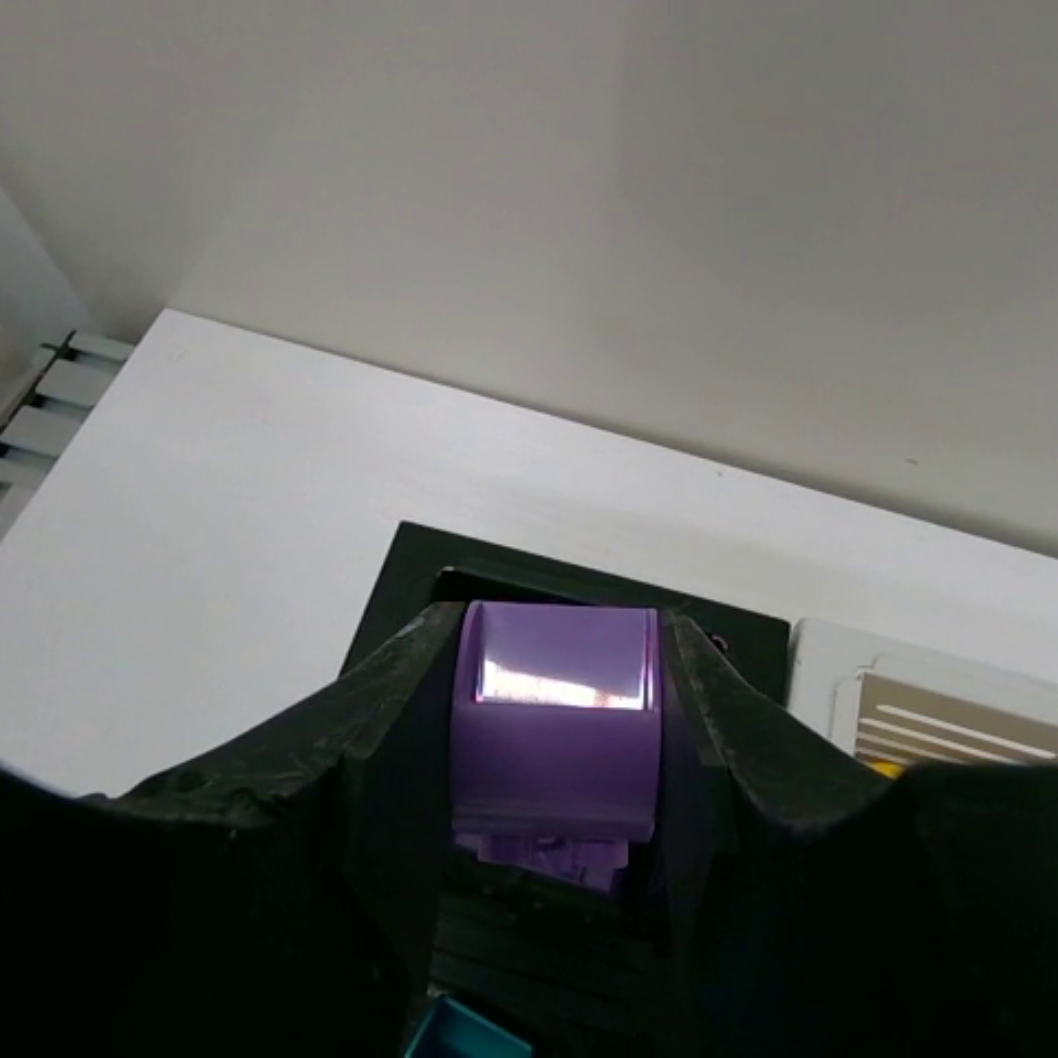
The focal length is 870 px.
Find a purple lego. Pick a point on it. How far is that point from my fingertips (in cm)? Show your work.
Where the fingertips would meet: at (557, 633), depth ≈ 14.9 cm
Purple lego: at (556, 743), depth ≈ 12.9 cm
Ahead = object depth − fingertip depth = 12.9 − 14.9 = -2.0 cm
Right of the fingertips ≈ 0.1 cm
Down from the fingertips ≈ 1.4 cm
Straight-line distance = √(ahead² + right² + down²) = √((-2.0)² + 0.1² + 1.4²) = 2.4 cm
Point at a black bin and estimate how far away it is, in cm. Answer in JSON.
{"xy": [400, 587], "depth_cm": 22.1}
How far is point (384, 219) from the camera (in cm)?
33.1
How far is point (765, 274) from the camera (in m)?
0.305
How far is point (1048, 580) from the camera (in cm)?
38.8
